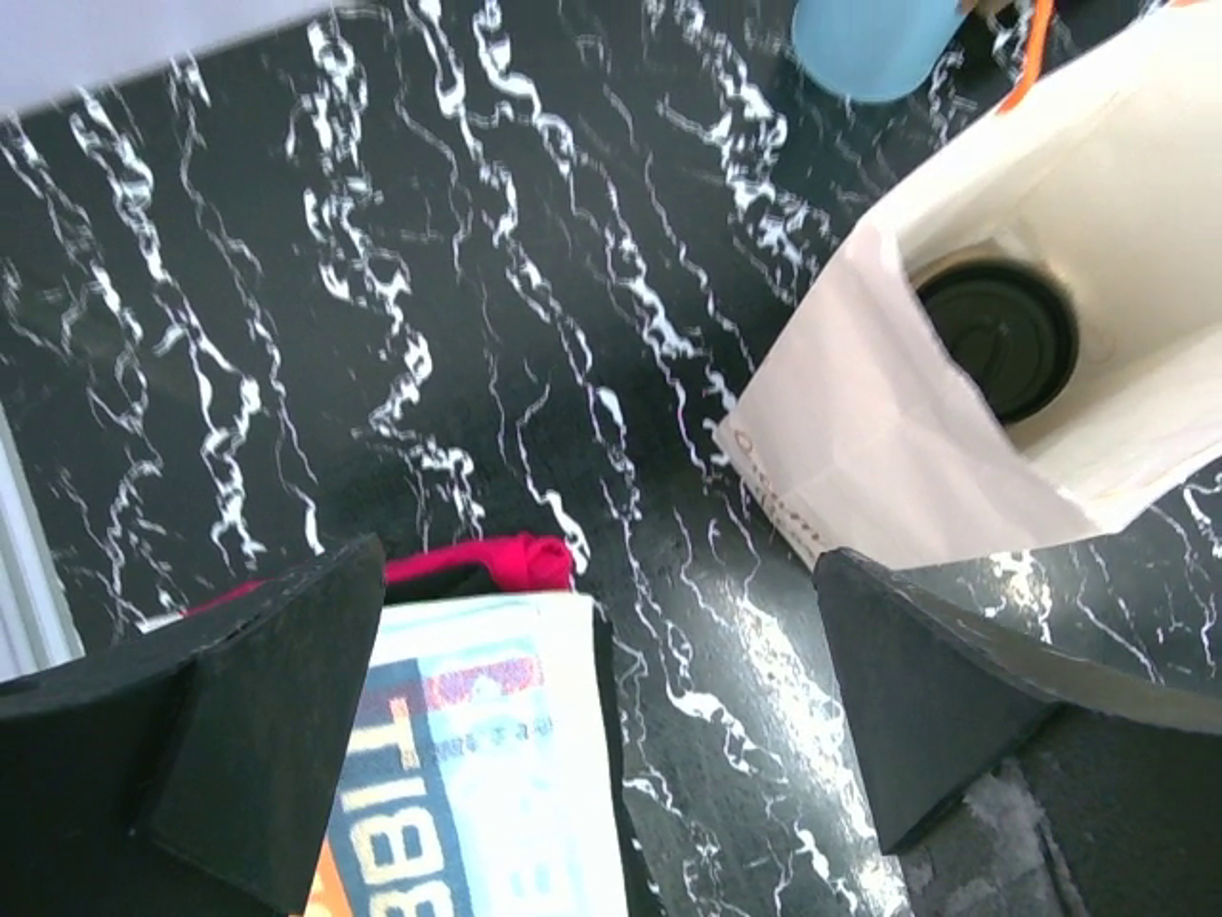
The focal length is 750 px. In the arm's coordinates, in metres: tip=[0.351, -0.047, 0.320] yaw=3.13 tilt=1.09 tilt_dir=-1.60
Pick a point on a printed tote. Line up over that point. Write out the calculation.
Printed tote: at (478, 765)
Spot straight below the gripper: (588, 605)
Gap right in the picture ≈ -0.054 m
Gap up in the picture ≈ -0.081 m
Picture right, in the arm's axes = (cos(yaw), sin(yaw)) = (cos(3.13), sin(3.13)) = (-1.000, 0.012)
Picture up, in the arm's axes = (-sin(yaw), cos(yaw)) = (-0.012, -1.000)
Move = gap right × picture right + gap up × picture up = -0.054 × (-1.000, 0.012) + (-0.081) × (-0.012, -1.000) = (0.055, 0.080) m
Target = tip + move = (0.351, -0.047) + (0.055, 0.080) = (0.406, 0.033) m
Distance to move = √(0.055² + 0.080²) = 0.097 m
Lined up before the move (within 0.02 m)? 0.097 ≥ 0.02, so no
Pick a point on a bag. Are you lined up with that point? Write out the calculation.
Bag: at (898, 459)
Spot straight below the gripper: (588, 605)
Gap right in the picture ≈ 0.109 m
Gap up in the picture ≈ 0.049 m
Picture right, in the arm's axes = (cos(yaw), sin(yaw)) = (cos(3.13), sin(3.13)) = (-1.000, 0.012)
Picture up, in the arm's axes = (-sin(yaw), cos(yaw)) = (-0.012, -1.000)
Move = gap right × picture right + gap up × picture up = 0.109 × (-1.000, 0.012) + 0.049 × (-0.012, -1.000) = (-0.110, -0.048) m
Target = tip + move = (0.351, -0.047) + (-0.110, -0.048) = (0.241, -0.095) m
Distance to move = √((-0.110)² + (-0.048)²) = 0.120 m
Lined up (within 0.02 m)? 0.120 ≥ 0.02, so no
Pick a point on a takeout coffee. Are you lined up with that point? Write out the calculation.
Takeout coffee: at (991, 341)
Spot straight below the gripper: (588, 605)
Gap right in the picture ≈ 0.201 m
Gap up in the picture ≈ 0.133 m
Picture right, in the arm's axes = (cos(yaw), sin(yaw)) = (cos(3.13), sin(3.13)) = (-1.000, 0.012)
Picture up, in the arm's axes = (-sin(yaw), cos(yaw)) = (-0.012, -1.000)
Move = gap right × picture right + gap up × picture up = 0.201 × (-1.000, 0.012) + 0.133 × (-0.012, -1.000) = (-0.203, -0.131) m
Target = tip + move = (0.351, -0.047) + (-0.203, -0.131) = (0.148, -0.178) m
Distance to move = √((-0.203)² + (-0.131)²) = 0.242 m
Lined up (within 0.02 m)? 0.242 ≥ 0.02, so no
